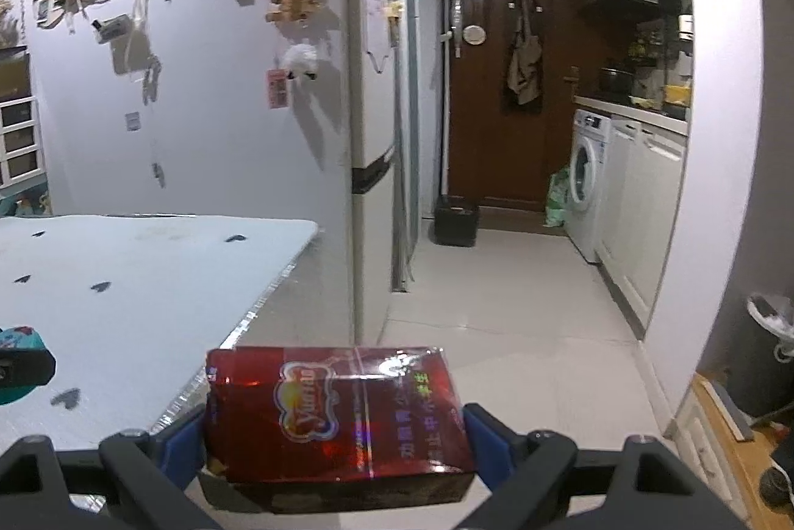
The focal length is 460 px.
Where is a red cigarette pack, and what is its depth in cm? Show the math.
Pixel: (338, 419)
Opposite edges: (202, 429), (467, 430)
Size in the image = √((467 - 202)² + (430 - 429)²) = 265 px
True size ≈ 7.5 cm
Distance from the camera = focal length · true size / size in the image = 460 · 7.5 / 265 = 13.0 cm
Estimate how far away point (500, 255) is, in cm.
244.5
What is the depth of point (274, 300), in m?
0.47
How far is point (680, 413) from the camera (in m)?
1.10
